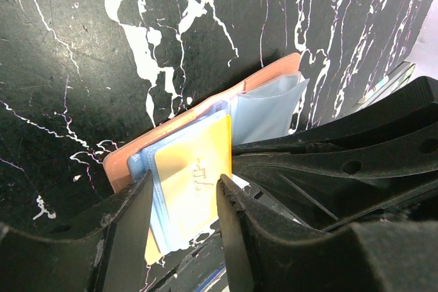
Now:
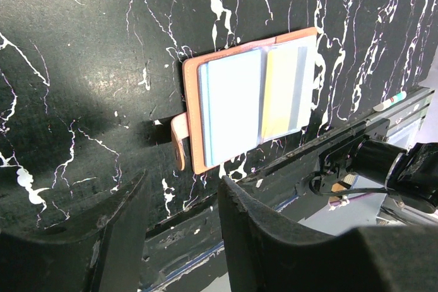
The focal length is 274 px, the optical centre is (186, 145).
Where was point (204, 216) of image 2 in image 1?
[168, 285]
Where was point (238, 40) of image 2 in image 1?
[189, 101]
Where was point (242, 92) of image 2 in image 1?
[199, 169]
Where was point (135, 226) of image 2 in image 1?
on the gripper
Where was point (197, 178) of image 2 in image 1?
[152, 265]
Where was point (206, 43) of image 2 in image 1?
[139, 124]
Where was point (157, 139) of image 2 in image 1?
hidden
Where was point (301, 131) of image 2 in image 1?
hidden
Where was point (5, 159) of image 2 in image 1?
out of view
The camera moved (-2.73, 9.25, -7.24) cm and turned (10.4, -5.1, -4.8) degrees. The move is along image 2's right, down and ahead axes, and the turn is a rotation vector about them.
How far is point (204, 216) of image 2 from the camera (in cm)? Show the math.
Match in image 1: (168, 285)
Lens distortion: small
Corrected for the turn = (168, 285) rotated by (-10.4, 5.1, 4.8) degrees = (177, 353)
Parallax in y = 353 - 216 = 137 px
Pixels from centre = 353 - 145 = 208 px
Depth = (focal length * move down - pixels from centre * move ahead) / parallax = (274 * 9.25 - 208 * (-7.24)) / 137 = (2534.5 - (-1505.92)) / 137 = 4040.42 / 137 = 29.5 cm
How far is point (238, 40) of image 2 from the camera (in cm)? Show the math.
Match in image 1: (189, 101)
Lens distortion: small
Corrected for the turn = (189, 101) rotated by (-10.4, 5.1, 4.8) degrees = (215, 152)
Parallax in y = 152 - 40 = 112 px
Pixels from centre = 152 - 145 = 7 px
Depth = (focal length * move down - pixels from centre * move ahead) / parallax = (274 * 9.25 - 7 * (-7.24)) / 112 = (2534.5 - (-50.68)) / 112 = 2585.18 / 112 = 23.1 cm
